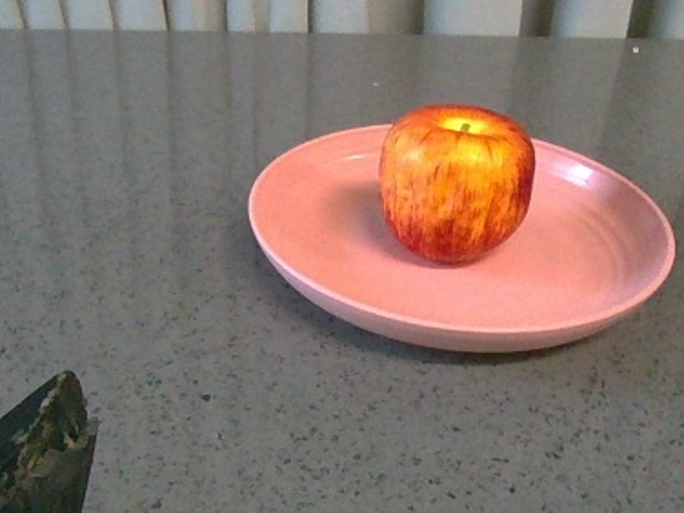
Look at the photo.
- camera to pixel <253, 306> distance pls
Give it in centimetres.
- around 31.5 cm
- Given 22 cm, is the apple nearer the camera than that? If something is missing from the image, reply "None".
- no
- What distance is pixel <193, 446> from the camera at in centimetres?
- around 24.6 cm
